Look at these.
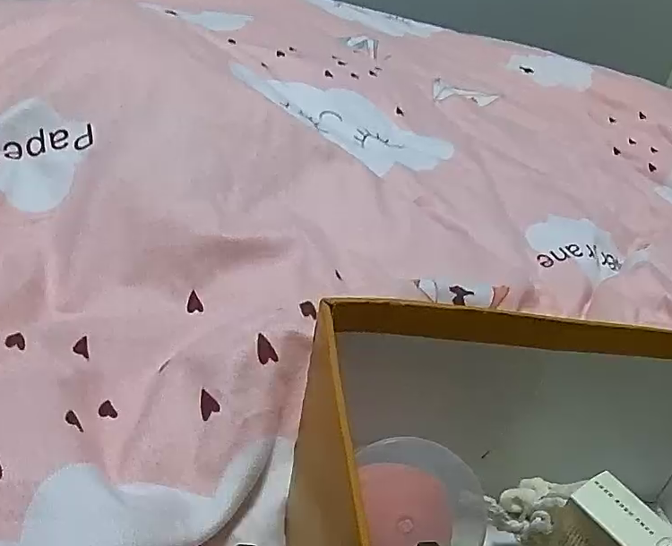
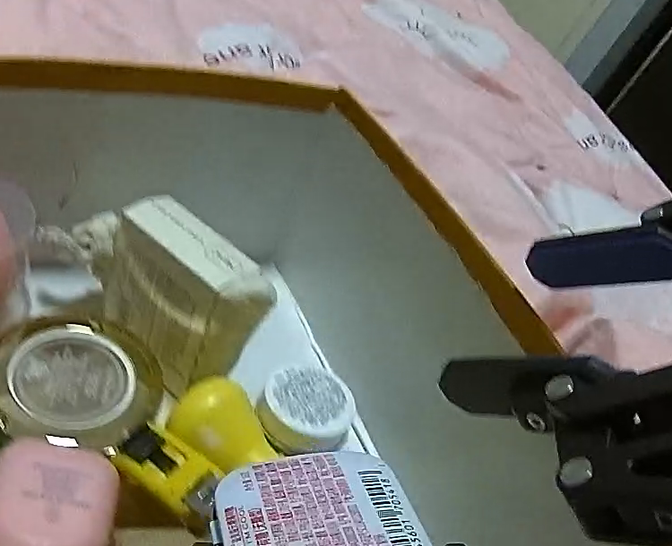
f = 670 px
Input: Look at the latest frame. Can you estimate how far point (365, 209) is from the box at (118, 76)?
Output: 12.6 centimetres
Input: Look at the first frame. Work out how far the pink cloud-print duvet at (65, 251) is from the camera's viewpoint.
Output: 39.8 centimetres
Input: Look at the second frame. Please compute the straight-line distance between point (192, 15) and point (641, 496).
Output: 62.3 centimetres
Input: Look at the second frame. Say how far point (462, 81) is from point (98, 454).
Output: 71.2 centimetres
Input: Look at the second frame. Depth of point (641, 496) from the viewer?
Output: 10.8 centimetres
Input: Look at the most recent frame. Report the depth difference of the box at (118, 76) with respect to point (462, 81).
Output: -53.6 centimetres
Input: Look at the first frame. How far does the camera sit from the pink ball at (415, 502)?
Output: 23.5 centimetres
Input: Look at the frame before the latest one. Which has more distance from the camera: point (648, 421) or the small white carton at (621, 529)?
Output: Point (648, 421)
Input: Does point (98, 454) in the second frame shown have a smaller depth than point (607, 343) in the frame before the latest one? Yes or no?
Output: Yes
